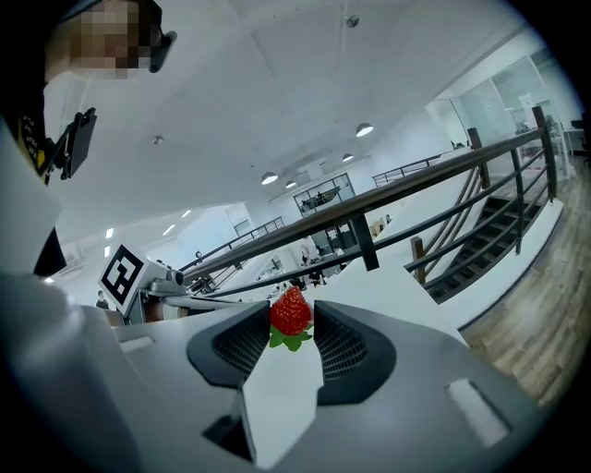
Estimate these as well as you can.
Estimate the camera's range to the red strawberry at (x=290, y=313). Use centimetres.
9.6 centimetres
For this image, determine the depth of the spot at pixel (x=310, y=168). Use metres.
6.085 metres
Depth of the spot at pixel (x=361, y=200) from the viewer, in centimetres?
50.6 centimetres
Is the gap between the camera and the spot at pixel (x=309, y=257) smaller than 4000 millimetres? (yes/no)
No
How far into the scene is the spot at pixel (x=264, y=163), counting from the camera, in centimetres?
507.9 centimetres
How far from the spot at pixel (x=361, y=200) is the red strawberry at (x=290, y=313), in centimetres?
52.0 centimetres
